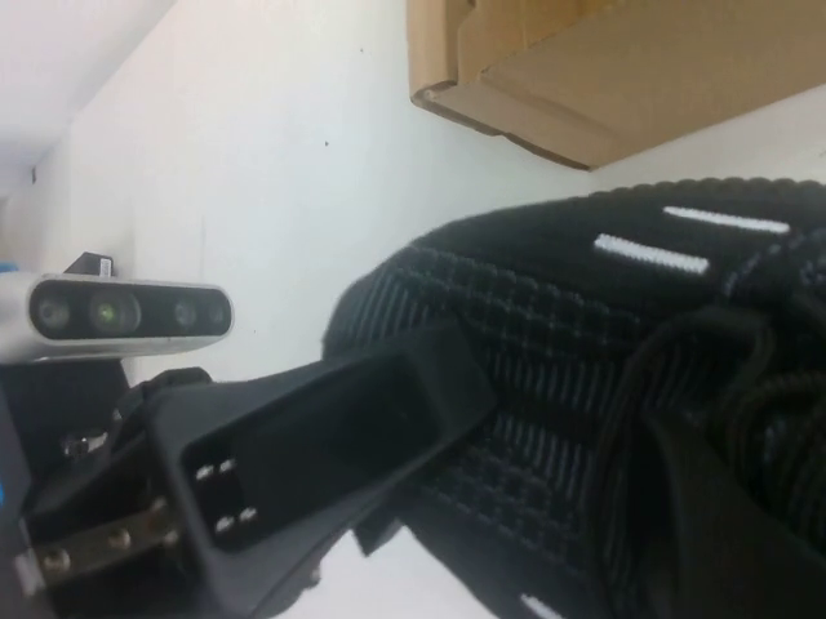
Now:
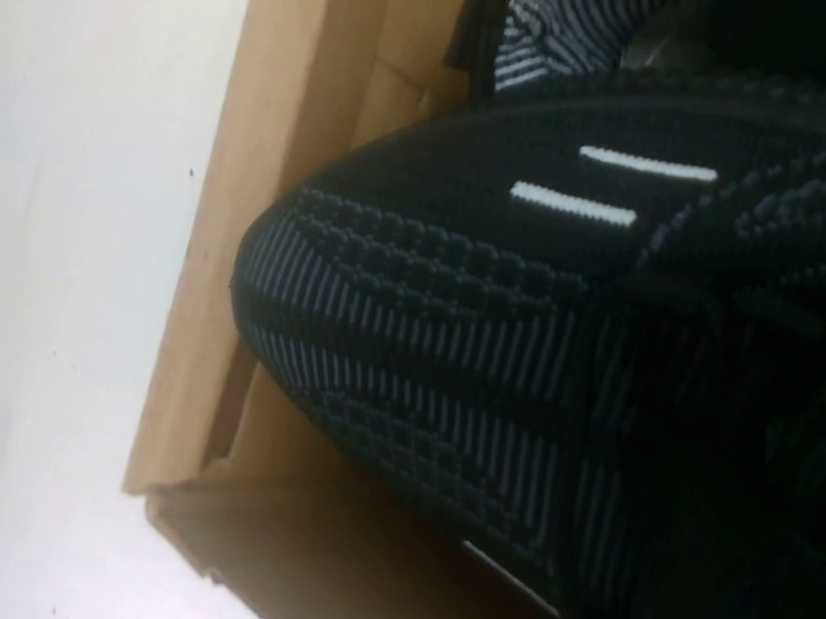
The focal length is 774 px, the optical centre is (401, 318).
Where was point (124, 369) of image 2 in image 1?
[317, 298]
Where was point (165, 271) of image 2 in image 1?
[328, 217]
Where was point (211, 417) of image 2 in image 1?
[440, 60]
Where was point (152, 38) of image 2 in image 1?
[268, 96]
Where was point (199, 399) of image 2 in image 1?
[431, 52]
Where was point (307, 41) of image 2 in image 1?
out of view
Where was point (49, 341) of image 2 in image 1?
[247, 329]
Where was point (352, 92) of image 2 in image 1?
out of view
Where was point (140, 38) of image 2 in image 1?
[257, 103]
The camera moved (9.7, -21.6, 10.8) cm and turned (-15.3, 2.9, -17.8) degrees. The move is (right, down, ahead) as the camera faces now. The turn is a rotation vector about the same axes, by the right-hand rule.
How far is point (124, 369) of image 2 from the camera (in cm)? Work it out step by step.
Match in image 1: (317, 298)
Lens distortion: small
Corrected for the turn = (317, 298) rotated by (15.3, -2.9, 17.8) degrees = (316, 54)
Shift in y = 54 - 369 = -315 px
Pixels from centre = 54 - 318 = -264 px
Depth = (focal length * move down - pixels from centre * move ahead) / shift = (774 * (-21.6) - (-264) * 10.8) / (-315) = (-16718.4 - (-2851.2)) / (-315) = -13867.2 / (-315) = 44.0 cm
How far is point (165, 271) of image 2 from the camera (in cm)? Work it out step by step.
Match in image 1: (328, 217)
Lens distortion: small
Corrected for the turn = (328, 217) rotated by (15.3, -2.9, 17.8) degrees = (353, -30)
Shift in y = -30 - 271 = -301 px
Pixels from centre = -30 - 318 = -348 px
Depth = (focal length * move down - pixels from centre * move ahead) / shift = (774 * (-21.6) - (-348) * 10.8) / (-301) = (-16718.4 - (-3758.4)) / (-301) = -12960 / (-301) = 43.1 cm
